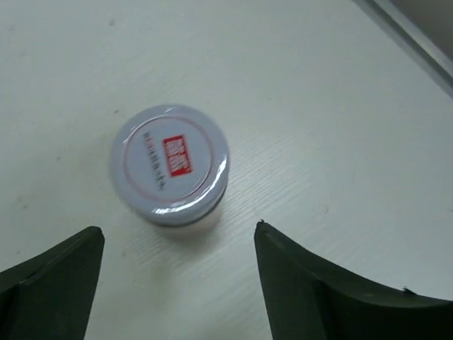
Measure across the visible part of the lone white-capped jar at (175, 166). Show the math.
Actual span: about 6.0 cm
Edge pixels: (110, 166), (229, 166)
Apparent span = 229 - 110 = 119 px
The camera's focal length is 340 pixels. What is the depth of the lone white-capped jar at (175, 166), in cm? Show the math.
Depth = focal length * actual span / apparent span = 340 * 6.0 / 119 = 17.1 cm
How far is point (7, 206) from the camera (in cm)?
26.7
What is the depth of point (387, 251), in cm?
24.2
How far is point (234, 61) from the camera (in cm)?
28.9
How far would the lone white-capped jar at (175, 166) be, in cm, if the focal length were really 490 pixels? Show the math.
Depth = focal length * actual span / apparent span = 490 * 6.0 / 119 = 24.7 cm
